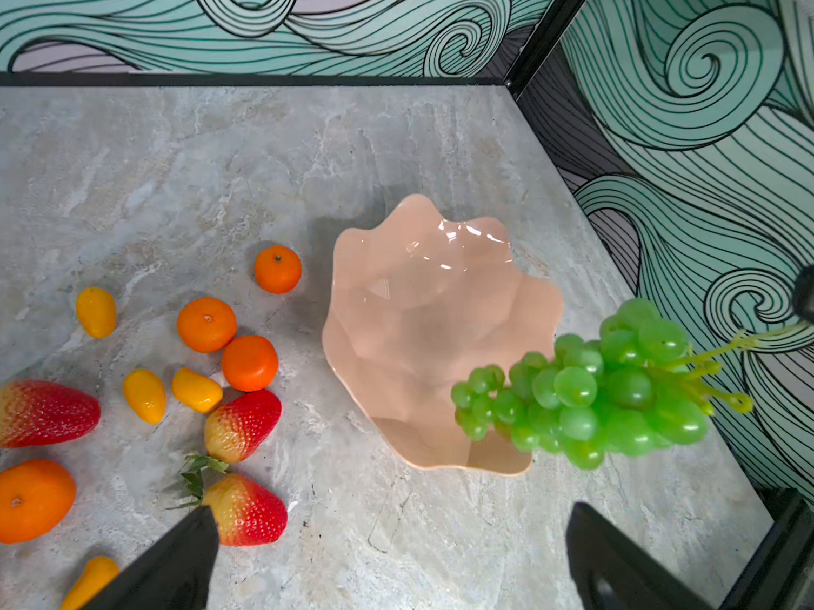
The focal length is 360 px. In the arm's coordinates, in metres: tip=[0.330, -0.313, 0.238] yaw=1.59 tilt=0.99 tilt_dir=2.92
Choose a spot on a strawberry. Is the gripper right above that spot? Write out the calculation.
Strawberry: pixel (247, 508)
Going straight down, the gripper lands at: (294, 512)
Error right in the picture ≈ -0.035 m
Error up in the picture ≈ 0.003 m
Picture right, in the arm's axes = (cos(yaw), sin(yaw)) = (cos(1.59), sin(1.59)) = (-0.019, 1.000)
Picture up, in the arm's axes = (-sin(yaw), cos(yaw)) = (-1.000, -0.019)
Move = error right * picture right + error up * picture up = -0.035 * (-0.019, 1.000) + 0.003 * (-1.000, -0.019) = (-0.002, -0.035) m
Target = tip + move = (0.330, -0.313) + (-0.002, -0.035) = (0.328, -0.348) m
Distance to move = sqrt((-0.002)^2 + (-0.035)^2) = 0.035 m
Lined up (within 0.02 m)? 0.035 >= 0.02, so no
